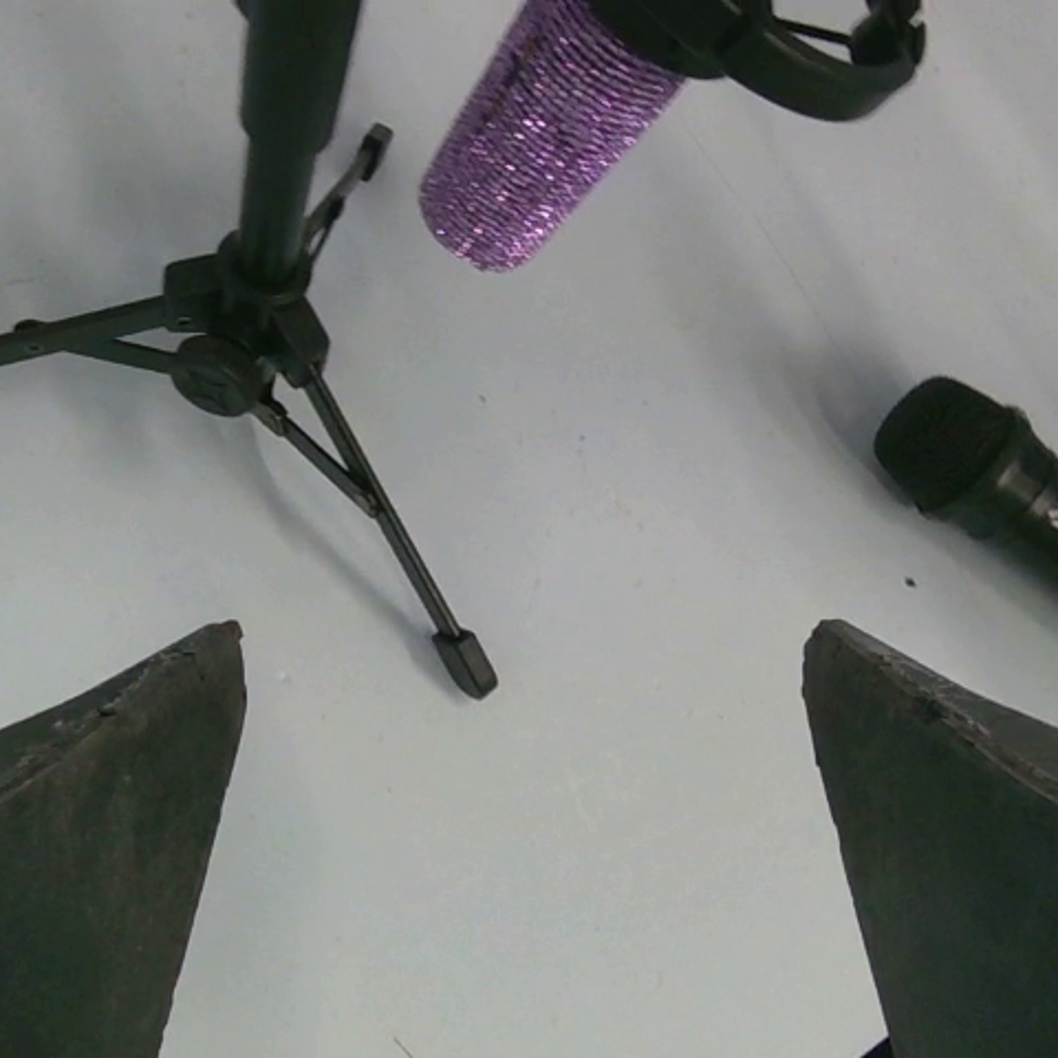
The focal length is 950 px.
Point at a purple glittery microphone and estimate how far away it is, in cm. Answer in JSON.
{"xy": [569, 98], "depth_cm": 18.8}
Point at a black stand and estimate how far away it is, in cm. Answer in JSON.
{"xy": [232, 303], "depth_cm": 22.6}
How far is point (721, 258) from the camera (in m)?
0.38
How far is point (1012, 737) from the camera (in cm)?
9.7
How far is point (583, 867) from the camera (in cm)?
27.4
